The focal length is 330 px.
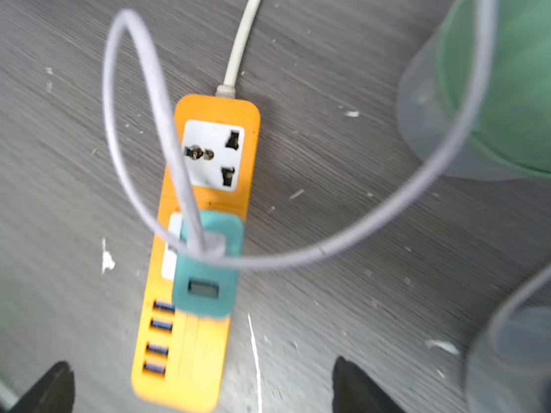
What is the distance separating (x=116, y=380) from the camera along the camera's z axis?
0.640ft

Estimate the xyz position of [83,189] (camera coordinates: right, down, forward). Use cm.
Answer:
(-12.5, -1.0, 19.5)

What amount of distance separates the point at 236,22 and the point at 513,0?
0.14 meters

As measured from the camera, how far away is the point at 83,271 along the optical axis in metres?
0.19

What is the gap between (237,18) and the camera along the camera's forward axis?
0.20 meters

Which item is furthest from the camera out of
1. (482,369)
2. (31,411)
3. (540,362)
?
(482,369)

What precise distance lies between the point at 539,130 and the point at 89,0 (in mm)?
245

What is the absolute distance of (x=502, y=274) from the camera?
21.2cm

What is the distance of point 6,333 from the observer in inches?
7.48

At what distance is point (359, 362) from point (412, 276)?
5.4 cm

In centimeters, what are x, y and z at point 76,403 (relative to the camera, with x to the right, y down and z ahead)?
(-12.5, 11.5, 19.3)

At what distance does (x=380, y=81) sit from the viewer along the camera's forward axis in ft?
0.69

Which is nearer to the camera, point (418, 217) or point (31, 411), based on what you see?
point (31, 411)

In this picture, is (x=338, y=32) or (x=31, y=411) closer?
(x=31, y=411)

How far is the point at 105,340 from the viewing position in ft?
0.64

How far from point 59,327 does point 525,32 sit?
25.8cm

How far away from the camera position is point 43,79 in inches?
7.66
